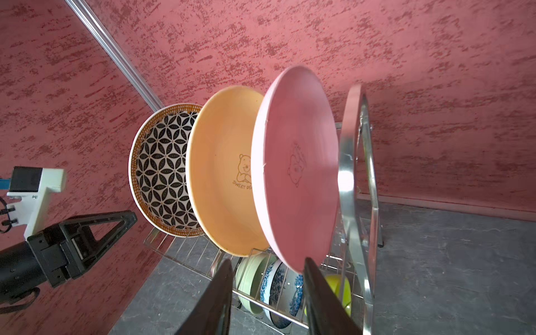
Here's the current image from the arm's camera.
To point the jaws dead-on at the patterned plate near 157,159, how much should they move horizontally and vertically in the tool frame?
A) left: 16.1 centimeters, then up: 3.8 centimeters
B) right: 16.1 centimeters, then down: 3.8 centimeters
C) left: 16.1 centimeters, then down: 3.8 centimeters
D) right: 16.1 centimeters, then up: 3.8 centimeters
C
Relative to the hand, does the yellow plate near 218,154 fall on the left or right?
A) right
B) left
B
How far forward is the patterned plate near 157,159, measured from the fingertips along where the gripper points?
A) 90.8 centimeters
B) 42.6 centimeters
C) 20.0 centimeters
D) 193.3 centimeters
C
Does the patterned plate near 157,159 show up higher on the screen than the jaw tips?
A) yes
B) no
A
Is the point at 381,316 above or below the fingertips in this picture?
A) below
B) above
A
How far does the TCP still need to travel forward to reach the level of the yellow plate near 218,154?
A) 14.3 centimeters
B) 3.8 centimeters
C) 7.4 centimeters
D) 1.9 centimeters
A
